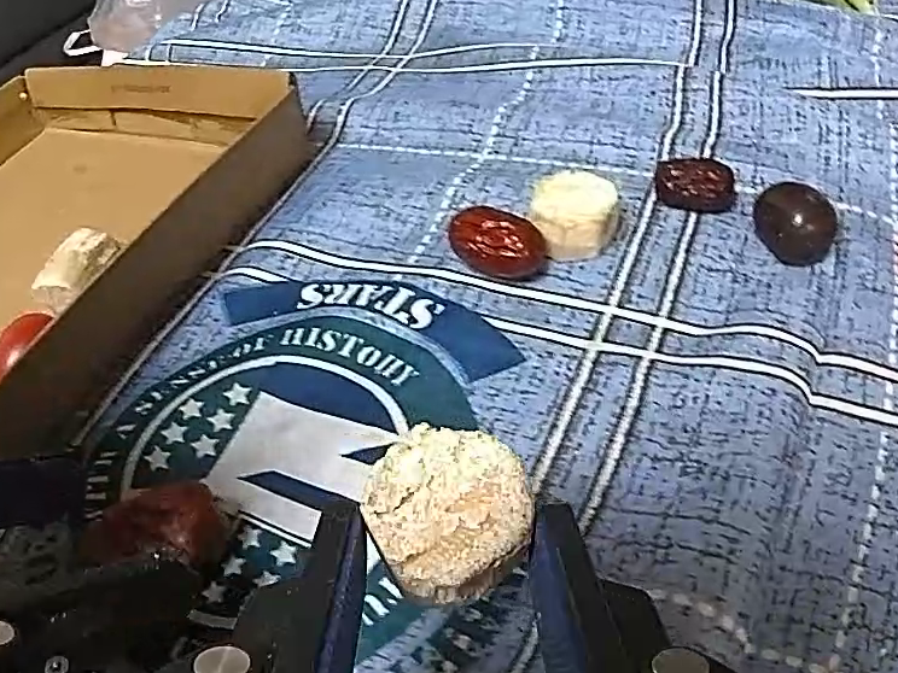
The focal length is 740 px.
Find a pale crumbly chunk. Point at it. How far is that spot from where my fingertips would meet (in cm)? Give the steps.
Where the fingertips would meet: at (446, 534), depth ≈ 12.9 cm
Pale crumbly chunk: at (448, 513), depth ≈ 11.3 cm
Ahead = object depth - fingertip depth = 11.3 - 12.9 = -1.6 cm
Right of the fingertips ≈ 0.0 cm
Down from the fingertips ≈ -0.8 cm
Total distance = sqrt(ahead^2 + right^2 + down^2) = sqrt((-1.6)^2 + 0.0^2 + (-0.8)^2) = 1.8 cm
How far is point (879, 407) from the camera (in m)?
0.170
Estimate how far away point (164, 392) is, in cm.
22.0
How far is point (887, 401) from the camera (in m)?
0.171
